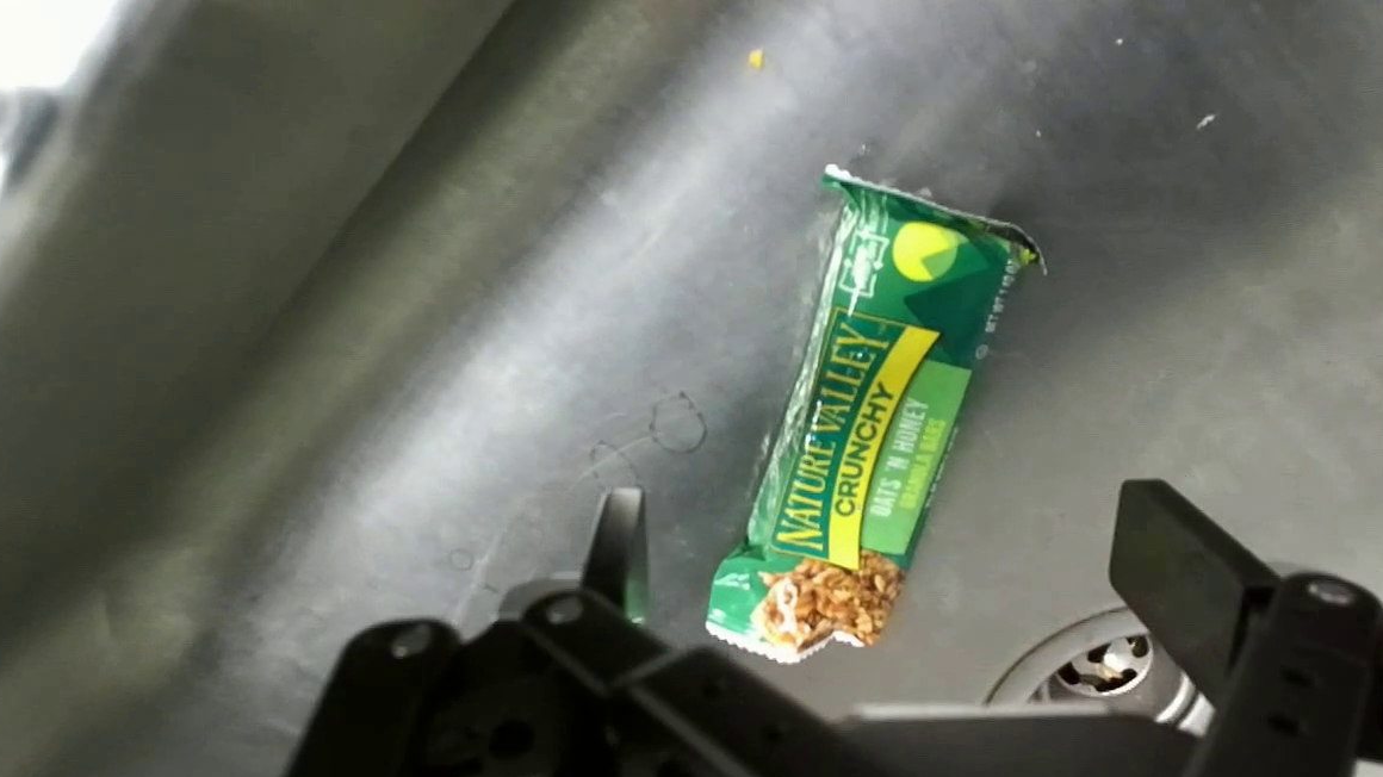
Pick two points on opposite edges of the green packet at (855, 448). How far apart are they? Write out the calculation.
Physical span ≈ 12.5 cm
Endpoints: (786, 660), (936, 204)
Span in the image = √((936 - 786)² + (660 - 204)²) = 480 px
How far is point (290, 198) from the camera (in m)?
0.168
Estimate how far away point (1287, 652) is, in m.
0.099
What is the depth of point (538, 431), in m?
0.235
